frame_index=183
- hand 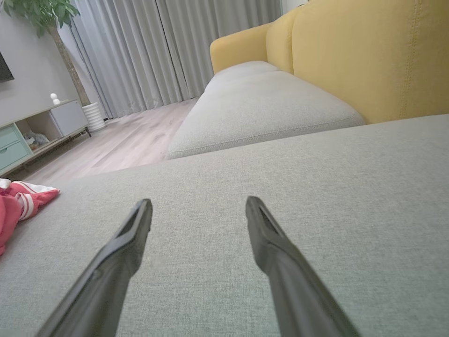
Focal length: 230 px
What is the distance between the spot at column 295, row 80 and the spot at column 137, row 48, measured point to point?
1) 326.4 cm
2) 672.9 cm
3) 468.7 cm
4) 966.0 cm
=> 1) 326.4 cm
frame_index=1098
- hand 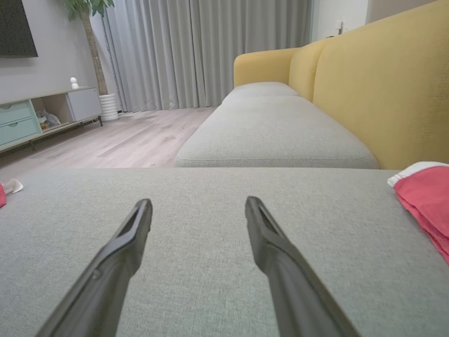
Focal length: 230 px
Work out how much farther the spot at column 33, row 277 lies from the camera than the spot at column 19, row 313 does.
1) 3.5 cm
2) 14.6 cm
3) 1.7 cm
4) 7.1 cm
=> 1) 3.5 cm
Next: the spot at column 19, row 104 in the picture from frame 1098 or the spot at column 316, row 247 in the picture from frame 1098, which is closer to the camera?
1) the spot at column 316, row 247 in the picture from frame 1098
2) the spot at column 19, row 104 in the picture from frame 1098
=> 1) the spot at column 316, row 247 in the picture from frame 1098
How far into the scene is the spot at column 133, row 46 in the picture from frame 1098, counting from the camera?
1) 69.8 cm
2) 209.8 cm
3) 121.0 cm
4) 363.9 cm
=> 4) 363.9 cm
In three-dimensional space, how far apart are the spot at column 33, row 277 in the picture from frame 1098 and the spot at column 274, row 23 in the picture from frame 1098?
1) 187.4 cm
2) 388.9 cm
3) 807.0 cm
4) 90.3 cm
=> 2) 388.9 cm
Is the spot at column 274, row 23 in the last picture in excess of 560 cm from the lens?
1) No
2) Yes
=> 1) No
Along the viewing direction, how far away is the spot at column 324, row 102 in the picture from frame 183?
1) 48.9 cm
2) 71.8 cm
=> 2) 71.8 cm
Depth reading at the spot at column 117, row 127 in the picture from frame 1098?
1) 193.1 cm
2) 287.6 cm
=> 2) 287.6 cm
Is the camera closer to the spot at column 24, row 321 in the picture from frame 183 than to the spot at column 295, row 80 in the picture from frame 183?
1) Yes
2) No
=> 1) Yes
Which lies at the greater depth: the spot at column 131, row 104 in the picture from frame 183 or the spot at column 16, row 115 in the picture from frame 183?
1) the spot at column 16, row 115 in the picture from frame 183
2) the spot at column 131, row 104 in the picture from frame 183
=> 2) the spot at column 131, row 104 in the picture from frame 183
